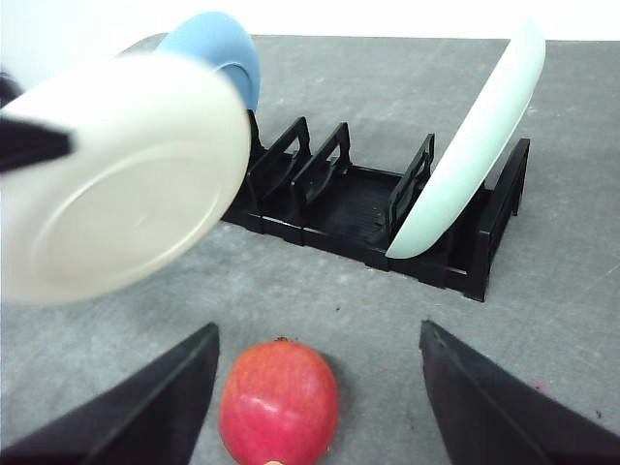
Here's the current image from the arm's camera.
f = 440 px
- the spot at pixel (35,341) depth estimate: 419 millimeters
- depth reading for the spot at pixel (380,278): 390 millimeters
- farther of the spot at pixel (3,367) and the spot at pixel (546,370): the spot at pixel (3,367)
